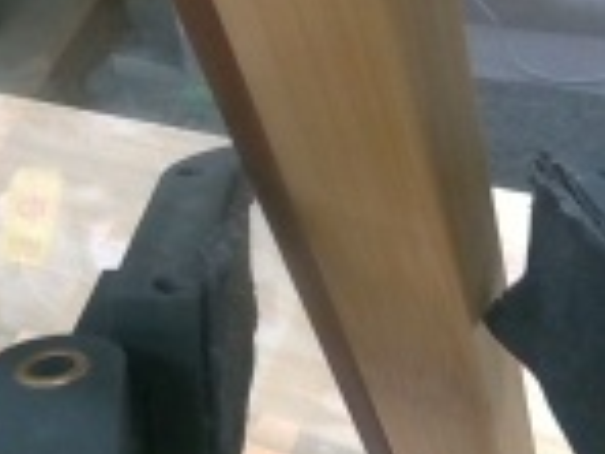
Verify: the point at (574, 47) has smaller depth from the camera than the point at (402, 100).

No

Let me know the depth of the point at (337, 296). Reply in plain English.

Somewhere near 0.113 meters.

What's the camera depth reading for the point at (513, 22)? Reply in plain English.

Around 1.757 meters.

